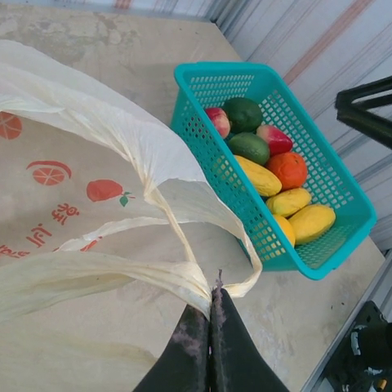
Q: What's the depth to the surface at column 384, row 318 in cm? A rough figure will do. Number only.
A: 57
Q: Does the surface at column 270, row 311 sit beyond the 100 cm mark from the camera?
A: no
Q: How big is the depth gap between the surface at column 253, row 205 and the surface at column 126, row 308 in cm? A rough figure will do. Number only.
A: 6
